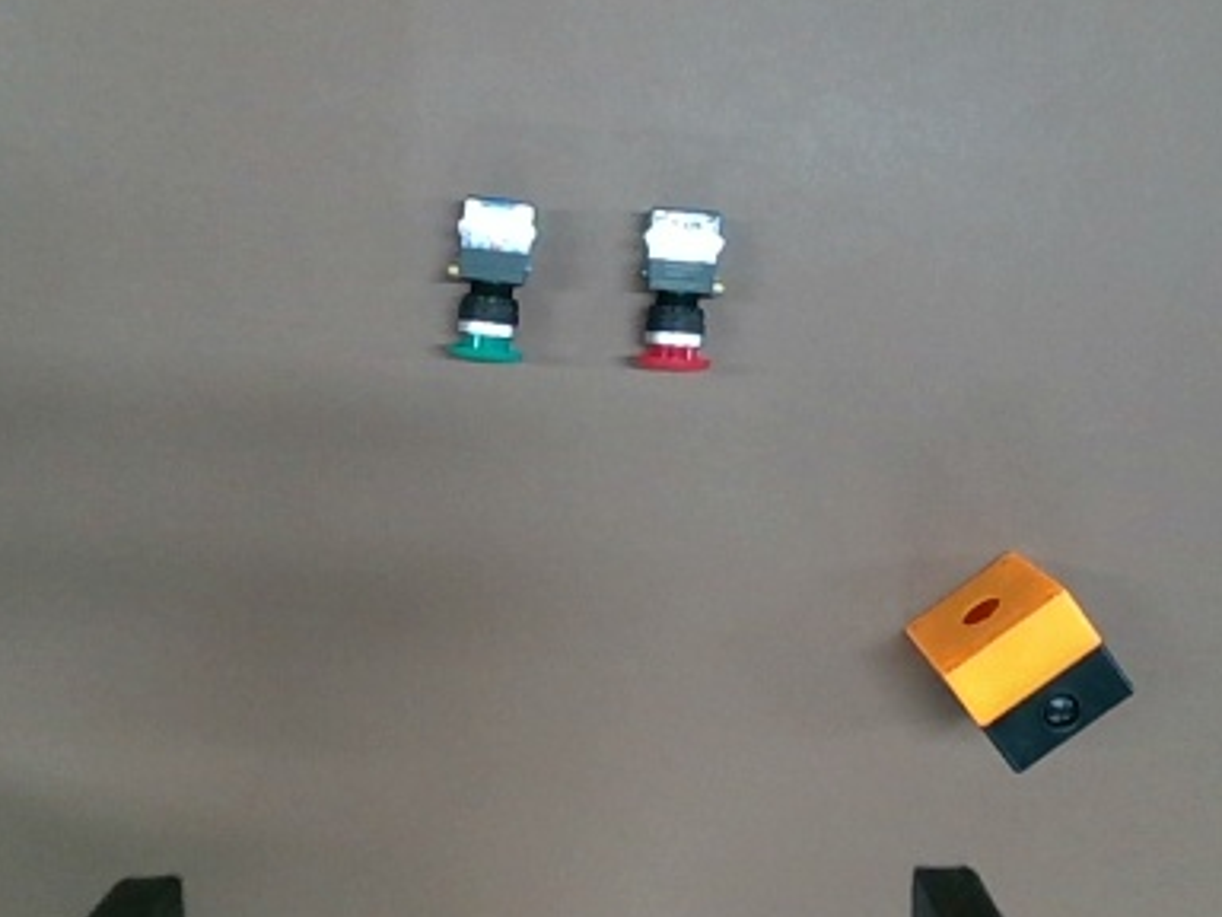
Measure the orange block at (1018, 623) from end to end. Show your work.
Real size ≈ 7.0 cm
Opposite edges: (946, 677), (1064, 590)
Size in the image = sqrt((1064 - 946)^2 + (677 - 590)^2) = 147 px
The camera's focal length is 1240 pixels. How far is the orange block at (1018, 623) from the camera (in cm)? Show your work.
Depth = focal length * real size / size in the image = 1240 * 7.0 / 147 = 59.0 cm
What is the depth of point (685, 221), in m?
0.596
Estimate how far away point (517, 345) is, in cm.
62.6
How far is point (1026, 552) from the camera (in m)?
0.659
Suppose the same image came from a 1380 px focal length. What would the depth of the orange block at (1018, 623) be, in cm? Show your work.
Depth = focal length * real size / size in the image = 1380 * 7.0 / 147 = 65.7 cm
